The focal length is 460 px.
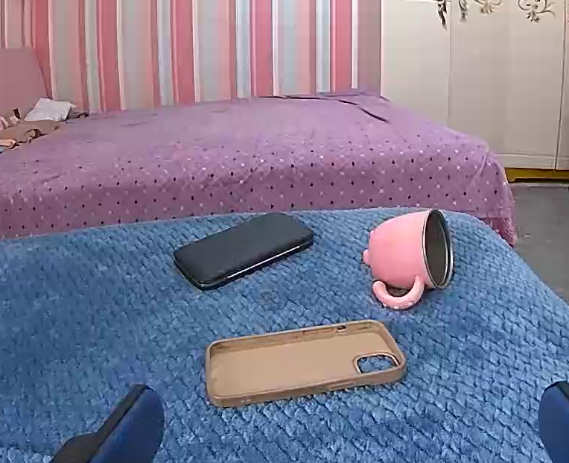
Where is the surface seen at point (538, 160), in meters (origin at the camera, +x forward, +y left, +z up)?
(2.568, -1.586, 0.473)

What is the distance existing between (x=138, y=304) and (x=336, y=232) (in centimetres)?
25.2

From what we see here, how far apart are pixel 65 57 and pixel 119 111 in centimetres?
72.9

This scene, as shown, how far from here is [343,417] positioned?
286mm

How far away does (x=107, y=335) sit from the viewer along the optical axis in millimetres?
398

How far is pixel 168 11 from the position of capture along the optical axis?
2754 millimetres

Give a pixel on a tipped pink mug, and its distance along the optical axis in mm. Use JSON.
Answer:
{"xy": [412, 260], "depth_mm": 410}

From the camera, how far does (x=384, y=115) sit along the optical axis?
5.456 feet

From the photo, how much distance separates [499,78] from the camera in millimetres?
2396

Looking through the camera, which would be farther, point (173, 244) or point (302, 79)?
point (302, 79)

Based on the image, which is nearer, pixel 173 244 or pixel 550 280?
pixel 173 244

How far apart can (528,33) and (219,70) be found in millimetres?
1971

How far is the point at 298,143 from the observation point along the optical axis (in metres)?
1.22

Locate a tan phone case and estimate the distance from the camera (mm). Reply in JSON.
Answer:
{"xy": [304, 362], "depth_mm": 347}

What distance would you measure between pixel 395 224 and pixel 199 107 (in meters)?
2.11

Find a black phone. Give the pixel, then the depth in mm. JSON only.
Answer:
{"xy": [243, 250], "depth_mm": 513}

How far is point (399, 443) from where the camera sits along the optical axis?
0.26 meters

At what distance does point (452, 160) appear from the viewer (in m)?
1.13

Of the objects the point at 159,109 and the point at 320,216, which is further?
the point at 159,109

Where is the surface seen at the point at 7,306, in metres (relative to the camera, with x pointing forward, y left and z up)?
(0.441, 0.311, -0.076)
